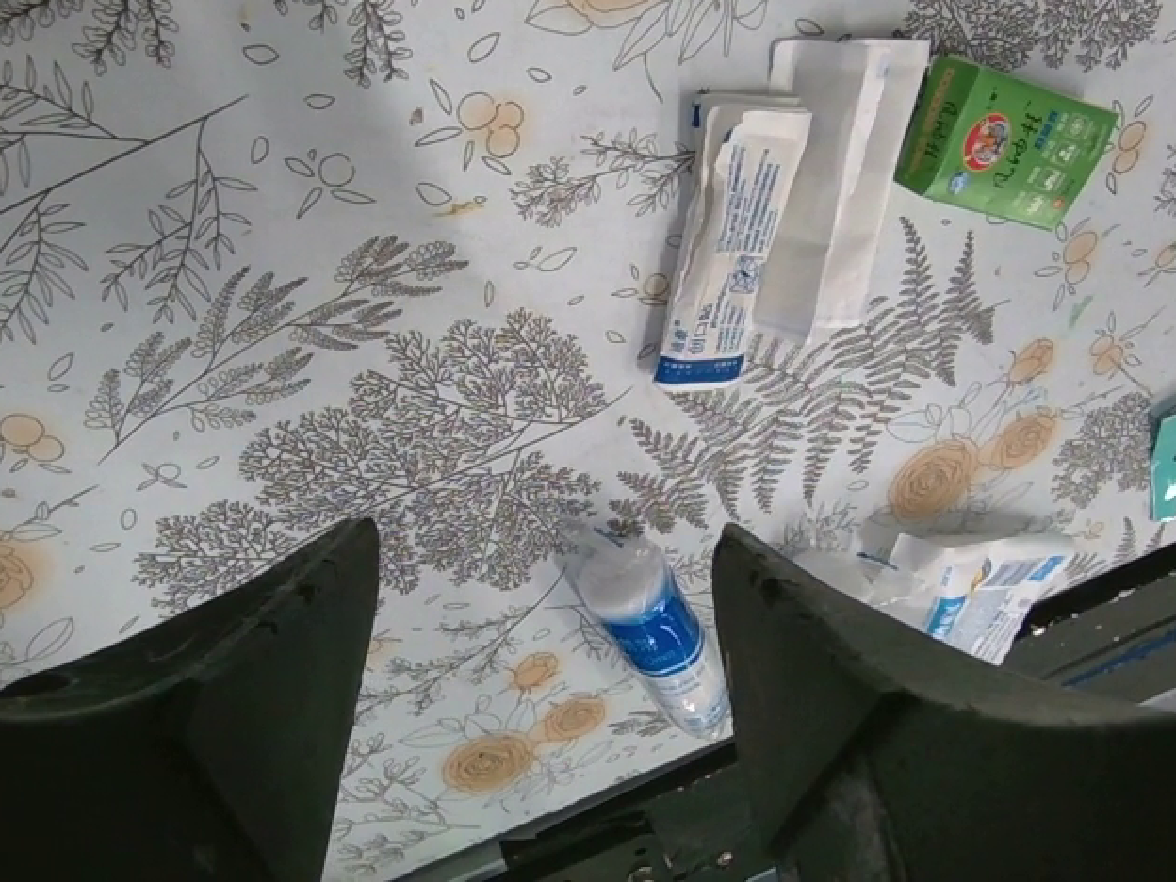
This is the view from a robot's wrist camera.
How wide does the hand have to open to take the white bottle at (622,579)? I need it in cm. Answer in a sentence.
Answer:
My estimate is 2.7 centimetres.
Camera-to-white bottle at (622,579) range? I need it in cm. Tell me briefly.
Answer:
Maybe 26.3 centimetres.
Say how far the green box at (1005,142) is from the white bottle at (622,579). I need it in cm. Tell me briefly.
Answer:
Close to 16.9 centimetres.
